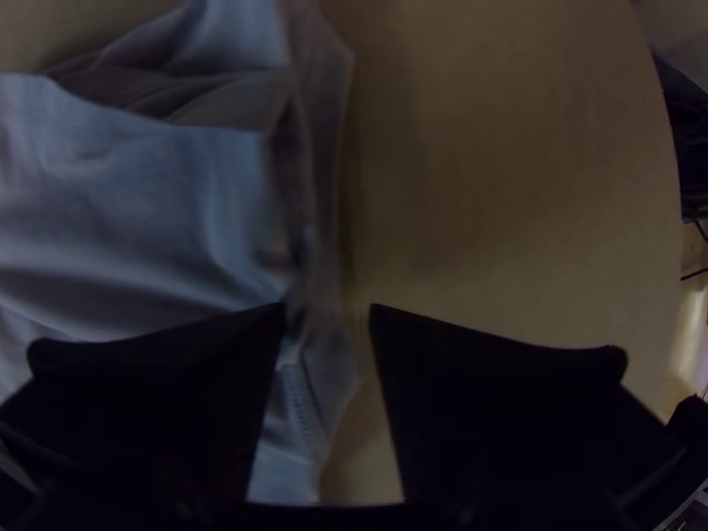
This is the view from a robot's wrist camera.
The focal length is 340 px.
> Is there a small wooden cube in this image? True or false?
False.
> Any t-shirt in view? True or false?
True.
